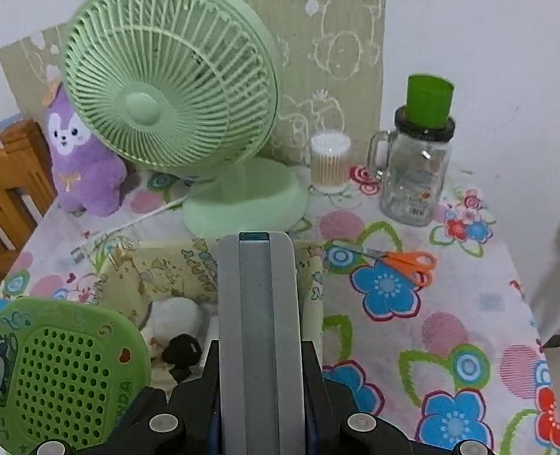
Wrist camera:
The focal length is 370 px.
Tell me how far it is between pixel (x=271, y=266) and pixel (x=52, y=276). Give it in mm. about 460 mm
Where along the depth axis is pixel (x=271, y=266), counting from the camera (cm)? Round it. about 10 cm
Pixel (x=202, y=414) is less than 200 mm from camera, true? yes
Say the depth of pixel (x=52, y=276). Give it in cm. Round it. about 43 cm
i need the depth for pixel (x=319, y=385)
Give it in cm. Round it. about 9 cm
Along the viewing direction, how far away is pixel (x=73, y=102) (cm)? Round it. about 32 cm
